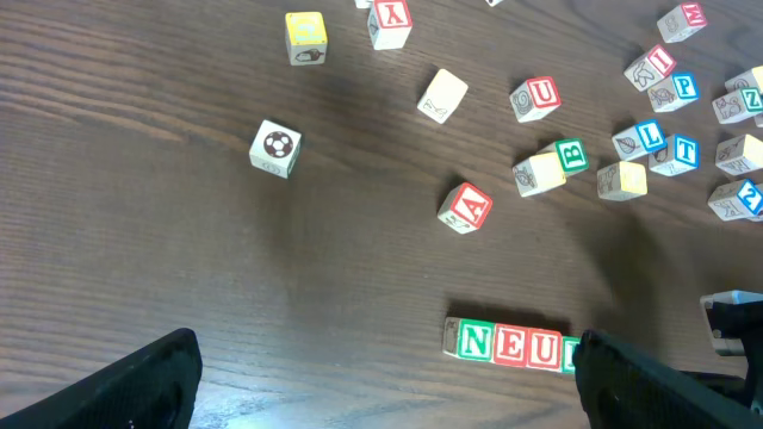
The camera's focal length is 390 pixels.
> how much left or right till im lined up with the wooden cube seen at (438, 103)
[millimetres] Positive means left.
-47
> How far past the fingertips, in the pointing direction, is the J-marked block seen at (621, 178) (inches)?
11
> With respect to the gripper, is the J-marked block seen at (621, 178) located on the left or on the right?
right
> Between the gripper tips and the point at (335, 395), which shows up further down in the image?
the point at (335, 395)
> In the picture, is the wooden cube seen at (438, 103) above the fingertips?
yes
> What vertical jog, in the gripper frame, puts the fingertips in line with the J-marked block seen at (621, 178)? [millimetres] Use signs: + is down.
55
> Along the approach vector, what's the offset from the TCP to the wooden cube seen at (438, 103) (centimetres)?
28
